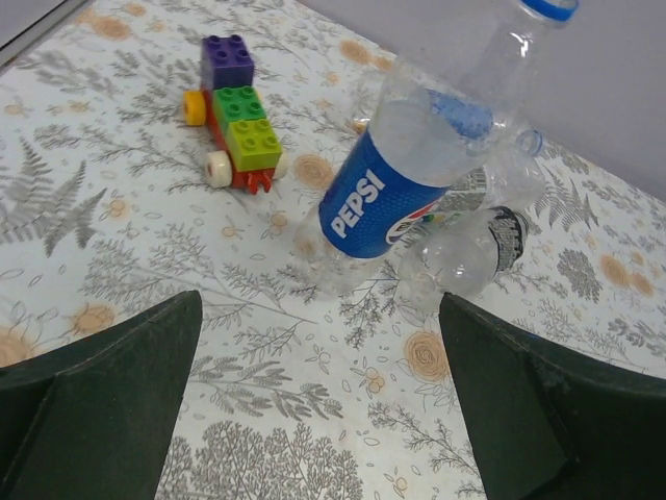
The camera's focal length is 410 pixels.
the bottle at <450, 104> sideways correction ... right by 5.1 centimetres
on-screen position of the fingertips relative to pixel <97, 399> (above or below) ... above
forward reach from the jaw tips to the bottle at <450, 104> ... 7.0 centimetres
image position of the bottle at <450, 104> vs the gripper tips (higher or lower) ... higher
